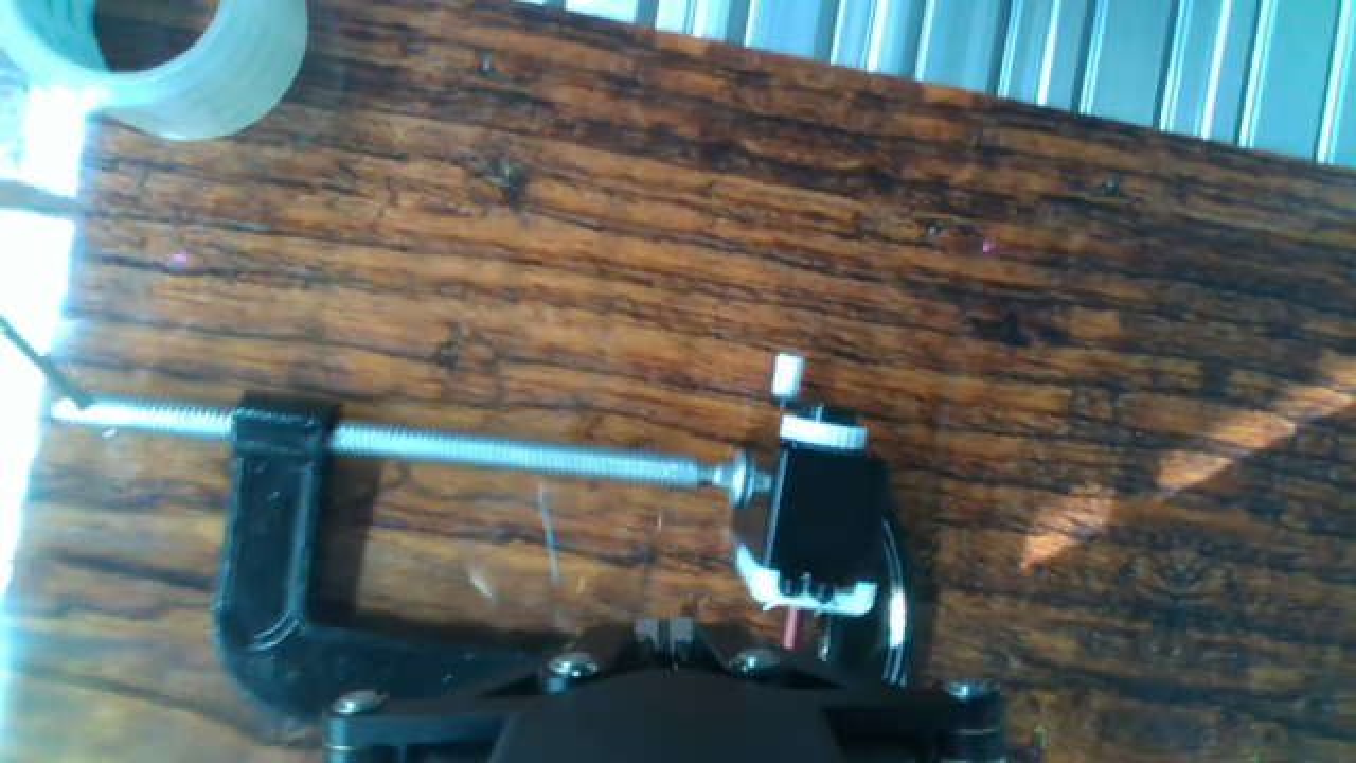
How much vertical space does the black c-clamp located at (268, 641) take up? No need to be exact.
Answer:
1 in.
